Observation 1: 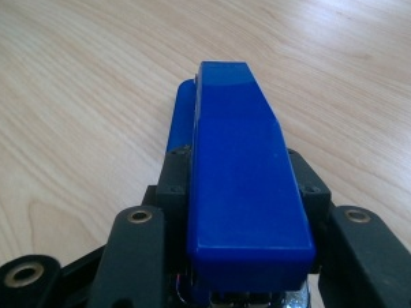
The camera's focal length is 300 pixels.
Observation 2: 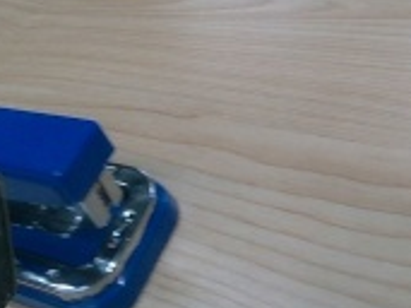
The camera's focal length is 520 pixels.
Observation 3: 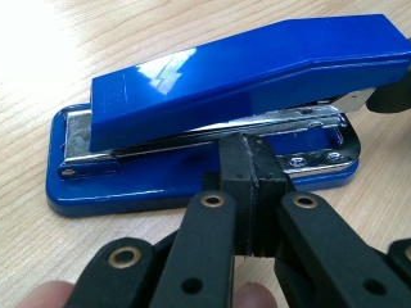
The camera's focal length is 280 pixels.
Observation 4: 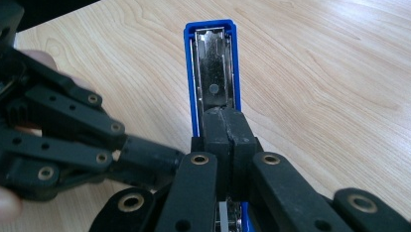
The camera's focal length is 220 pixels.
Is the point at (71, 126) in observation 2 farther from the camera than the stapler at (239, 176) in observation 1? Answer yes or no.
Yes
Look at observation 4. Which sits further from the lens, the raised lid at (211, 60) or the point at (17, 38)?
The point at (17, 38)
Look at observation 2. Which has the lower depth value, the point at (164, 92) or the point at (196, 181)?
The point at (196, 181)
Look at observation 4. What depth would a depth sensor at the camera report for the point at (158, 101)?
About 21.0 centimetres
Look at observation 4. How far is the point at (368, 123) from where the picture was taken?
About 18.0 centimetres
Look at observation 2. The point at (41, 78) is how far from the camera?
About 27.7 centimetres
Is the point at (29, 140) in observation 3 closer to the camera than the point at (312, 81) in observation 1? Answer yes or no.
Yes
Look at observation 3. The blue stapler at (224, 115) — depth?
About 8.6 centimetres
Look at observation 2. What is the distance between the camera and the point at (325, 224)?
About 17.9 centimetres
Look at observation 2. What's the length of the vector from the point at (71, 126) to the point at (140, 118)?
About 8.4 centimetres
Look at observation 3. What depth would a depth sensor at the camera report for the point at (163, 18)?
About 18.7 centimetres
